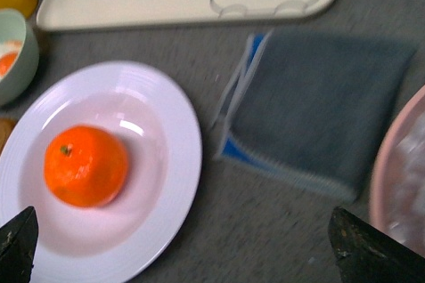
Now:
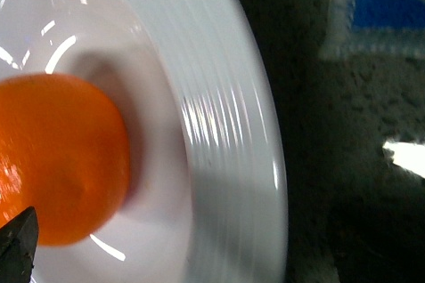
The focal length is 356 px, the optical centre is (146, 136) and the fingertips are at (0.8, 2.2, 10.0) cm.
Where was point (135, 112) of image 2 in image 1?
[132, 163]
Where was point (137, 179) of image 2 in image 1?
[122, 192]
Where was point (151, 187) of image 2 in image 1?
[129, 195]
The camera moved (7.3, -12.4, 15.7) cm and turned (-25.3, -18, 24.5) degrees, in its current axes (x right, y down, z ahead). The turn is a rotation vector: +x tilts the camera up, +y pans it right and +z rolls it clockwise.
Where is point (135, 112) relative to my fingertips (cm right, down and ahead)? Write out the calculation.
Same point in image 1: (132, 163)
Lens distortion: small
With the camera's turn undone = (132, 163) rotated by (25.3, 18, -24.5) degrees = (225, -21)
Shift in y = -21 - 112 = -133 px
Pixels from centre = -21 - 136 = -157 px
Depth = (focal length * move down - pixels from centre * move ahead) / shift = (356 * (-12.4) - (-157) * 15.7) / (-133) = (-4414.4 - (-2464.9)) / (-133) = -1949.5 / (-133) = 14.7 cm
Right of the camera = (x - centre x) * depth / focal length = (135 - 146) * 14.7 / 356 = -0.5 cm
Down from the camera = (y - centre y) * depth / focal length = (112 - 136) * 14.7 / 356 = -1.0 cm
Offset = (right, down, depth) - fingertips = (-0.5, -1.0, 14.7) - (0.8, 2.2, 10.0) = (-1.3, -3.2, 4.7) cm
Between the fingers? no
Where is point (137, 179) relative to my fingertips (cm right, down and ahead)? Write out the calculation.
Same point in image 1: (122, 192)
Lens distortion: small
With the camera's turn undone = (122, 192) rotated by (25.3, 18, -24.5) degrees = (227, 14)
Shift in y = 14 - 179 = -165 px
Pixels from centre = 14 - 136 = -122 px
Depth = (focal length * move down - pixels from centre * move ahead) / shift = (356 * (-12.4) - (-122) * 15.7) / (-165) = (-4414.4 - (-1915.4)) / (-165) = -2499 / (-165) = 15.1 cm
Right of the camera = (x - centre x) * depth / focal length = (137 - 146) * 15.1 / 356 = -0.4 cm
Down from the camera = (y - centre y) * depth / focal length = (179 - 136) * 15.1 / 356 = 1.8 cm
Offset = (right, down, depth) - fingertips = (-0.4, 1.8, 15.1) - (0.8, 2.2, 10.0) = (-1.2, -0.4, 5.1) cm
Between the fingers? no
